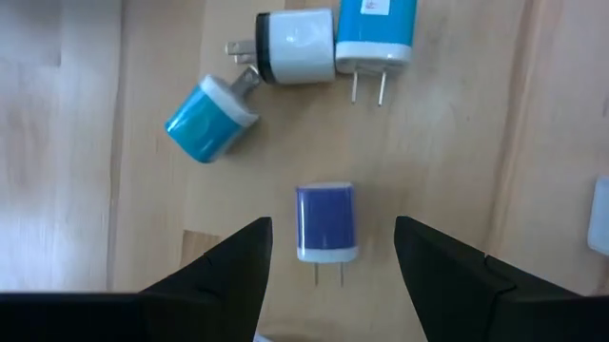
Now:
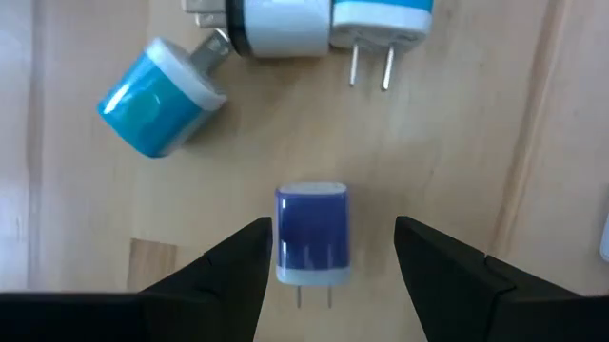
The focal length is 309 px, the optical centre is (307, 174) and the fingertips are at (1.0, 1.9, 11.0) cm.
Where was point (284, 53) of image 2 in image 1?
[301, 81]
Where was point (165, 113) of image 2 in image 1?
[212, 129]
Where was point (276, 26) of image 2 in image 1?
[293, 61]
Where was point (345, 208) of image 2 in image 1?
[351, 199]
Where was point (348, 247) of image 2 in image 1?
[355, 231]
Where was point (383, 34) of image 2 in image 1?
[375, 63]
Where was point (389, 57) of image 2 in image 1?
[382, 80]
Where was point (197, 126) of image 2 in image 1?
[236, 138]
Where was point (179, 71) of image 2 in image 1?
[222, 98]
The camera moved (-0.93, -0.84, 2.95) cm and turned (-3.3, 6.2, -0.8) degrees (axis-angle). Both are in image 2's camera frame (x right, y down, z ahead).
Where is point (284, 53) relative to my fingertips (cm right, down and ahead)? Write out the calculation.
Match in image 1: (301, 81)
Lens distortion: small
Corrected for the turn = (301, 81) rotated by (3.3, -6.2, 0.8) degrees = (268, 60)
Shift in x = 268 − 284 = -16 px
Pixels from centre = 268 − 307 = -39 px
Depth = (focal length × move right − pixels from centre × move ahead) ÷ shift = (309 × (-0.93) − (-39) × 2.95) ÷ (-16) = (-287.37 − (-115.05)) ÷ (-16) = -172.32 ÷ (-16) = 10.8 cm
Right of the camera = (x − centre x) × depth ÷ focal length = (284 − 307) × 10.8 ÷ 309 = -0.8 cm
Down from the camera = (y − centre y) × depth ÷ focal length = (53 − 174) × 10.8 ÷ 309 = -4.2 cm
Offset = (right, down, depth) − fingertips = (-0.8, -4.2, 10.8) − (1.0, 1.9, 11.0) = (-1.8, -6.1, -0.2) cm
If I closed now, would that point be between the fingertips? no
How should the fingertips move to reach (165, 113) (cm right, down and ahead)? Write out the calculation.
Match in image 1: (212, 129)
Lens distortion: small
Corrected for the turn = (212, 129) rotated by (3.3, -6.2, 0.8) degrees = (174, 107)
Shift in x = 174 − 165 = 9 px, too small to triangulate
Estimated depth ≈ 10.2 cm
Right of the camera = (x − centre x) × depth ÷ focal length = (165 − 307) × 10.2 ÷ 309 = -4.7 cm
Down from the camera = (y − centre y) × depth ÷ focal length = (113 − 174) × 10.2 ÷ 309 = -2.0 cm
Offset = (right, down, depth) − fingertips = (-4.7, -2.0, 10.2) − (1.0, 1.9, 11.0) = (-5.7, -3.9, -0.8) cm
If I closed now, would that point be between the fingertips? no
